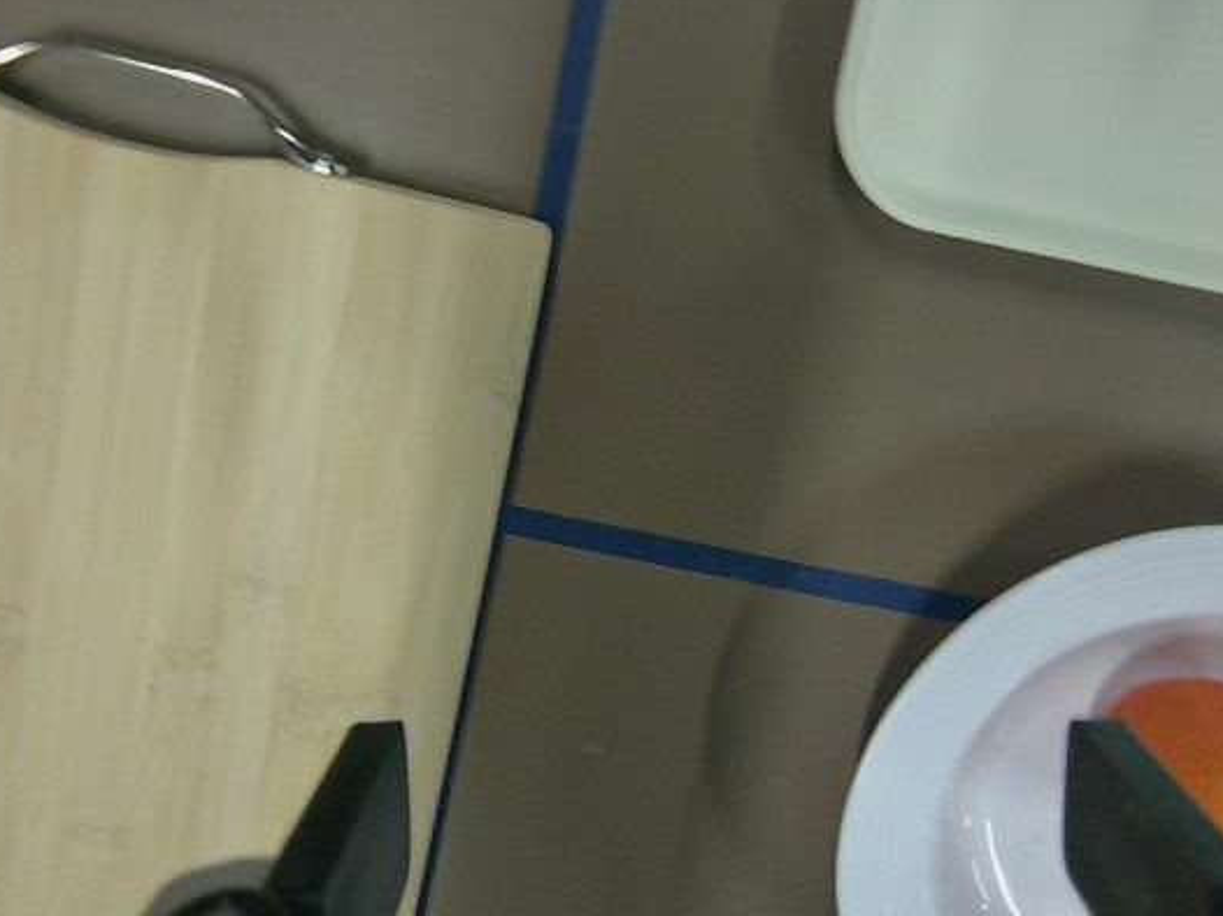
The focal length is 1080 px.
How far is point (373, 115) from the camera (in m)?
0.309
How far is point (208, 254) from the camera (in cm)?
30.9
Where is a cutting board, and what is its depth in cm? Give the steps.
Location: (205, 394)
Opposite edges: (220, 159), (220, 863)
Span in the image = 863 − 159 = 704 px
True span ≈ 22.7 cm
Distance from the camera = focal length × true span ÷ span in the image = 1080 × 22.7 ÷ 704 = 34.8 cm
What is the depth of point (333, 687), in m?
0.341
